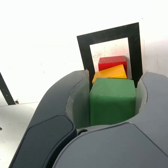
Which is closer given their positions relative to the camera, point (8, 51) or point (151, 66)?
point (151, 66)

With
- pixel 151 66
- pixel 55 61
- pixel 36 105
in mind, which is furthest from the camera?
pixel 36 105

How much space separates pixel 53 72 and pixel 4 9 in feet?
0.421

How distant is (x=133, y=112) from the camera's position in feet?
0.373

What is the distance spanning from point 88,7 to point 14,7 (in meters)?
0.121

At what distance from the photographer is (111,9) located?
0.656 ft

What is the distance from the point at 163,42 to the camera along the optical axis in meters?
0.204

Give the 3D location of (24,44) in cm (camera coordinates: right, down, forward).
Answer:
(-10.7, -7.0, 24.5)

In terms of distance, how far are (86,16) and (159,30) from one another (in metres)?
0.111

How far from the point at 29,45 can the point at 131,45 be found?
17.3cm

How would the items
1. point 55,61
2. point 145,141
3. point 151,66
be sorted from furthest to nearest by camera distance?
point 55,61 → point 151,66 → point 145,141

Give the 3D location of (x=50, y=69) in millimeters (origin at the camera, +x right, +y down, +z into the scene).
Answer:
(-62, -26, 256)

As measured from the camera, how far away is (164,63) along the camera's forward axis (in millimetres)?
216

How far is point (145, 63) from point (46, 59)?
171mm

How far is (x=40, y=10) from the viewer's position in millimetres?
218

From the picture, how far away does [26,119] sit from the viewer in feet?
1.036

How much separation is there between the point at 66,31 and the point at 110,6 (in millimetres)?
77

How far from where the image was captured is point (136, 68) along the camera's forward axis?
0.745 ft

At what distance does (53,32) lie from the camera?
0.748 feet

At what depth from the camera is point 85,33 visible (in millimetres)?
219

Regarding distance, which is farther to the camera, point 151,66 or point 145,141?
point 151,66

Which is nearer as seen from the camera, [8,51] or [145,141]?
[145,141]

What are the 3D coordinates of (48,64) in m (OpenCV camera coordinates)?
(-0.065, -0.036, 0.252)
